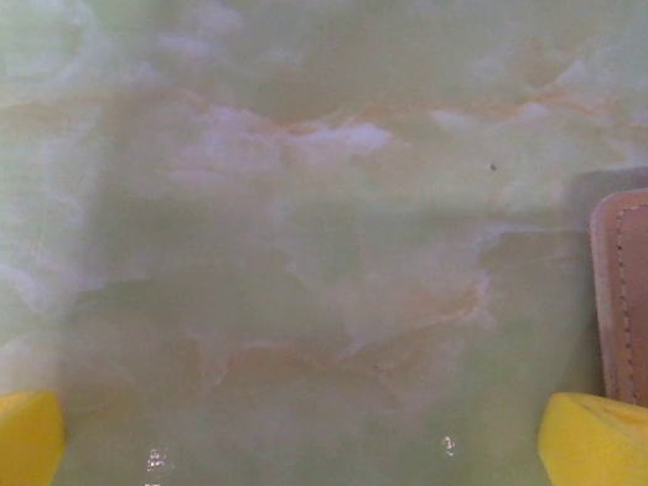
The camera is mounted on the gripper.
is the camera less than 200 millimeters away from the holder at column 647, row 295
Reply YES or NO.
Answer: YES
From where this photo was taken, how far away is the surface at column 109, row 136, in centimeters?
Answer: 8.9 centimeters
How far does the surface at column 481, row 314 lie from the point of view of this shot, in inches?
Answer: 3.7 inches
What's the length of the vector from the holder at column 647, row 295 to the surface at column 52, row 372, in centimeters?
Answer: 11.5 centimeters
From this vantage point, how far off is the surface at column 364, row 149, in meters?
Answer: 0.092 meters
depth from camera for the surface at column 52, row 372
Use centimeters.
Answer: 9.2 centimeters
